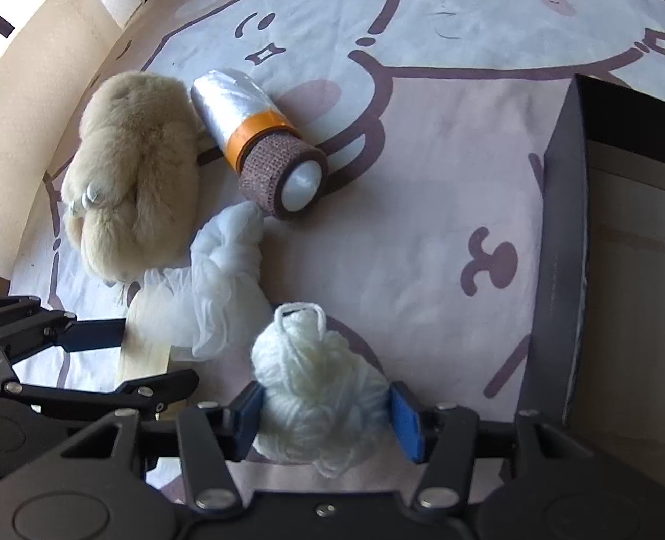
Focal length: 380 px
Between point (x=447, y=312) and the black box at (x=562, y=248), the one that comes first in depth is the black box at (x=562, y=248).
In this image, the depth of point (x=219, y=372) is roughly 8.1 in.
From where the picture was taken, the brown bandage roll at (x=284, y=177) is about 7.3 in away.
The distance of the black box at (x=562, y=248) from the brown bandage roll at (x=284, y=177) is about 5.2 in.
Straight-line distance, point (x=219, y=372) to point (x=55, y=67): 16.7 in.
